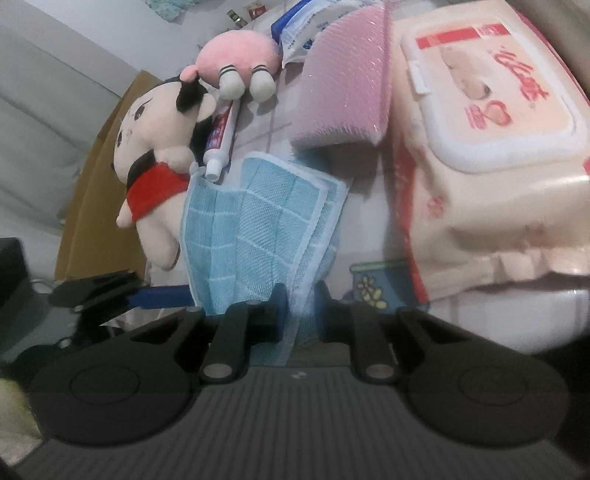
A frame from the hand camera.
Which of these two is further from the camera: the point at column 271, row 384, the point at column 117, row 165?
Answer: point at column 117, row 165
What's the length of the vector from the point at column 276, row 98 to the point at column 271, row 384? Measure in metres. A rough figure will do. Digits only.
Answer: 0.30
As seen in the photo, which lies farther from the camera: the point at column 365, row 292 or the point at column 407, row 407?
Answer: point at column 365, row 292
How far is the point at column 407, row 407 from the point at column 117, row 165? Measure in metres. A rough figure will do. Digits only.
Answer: 0.34
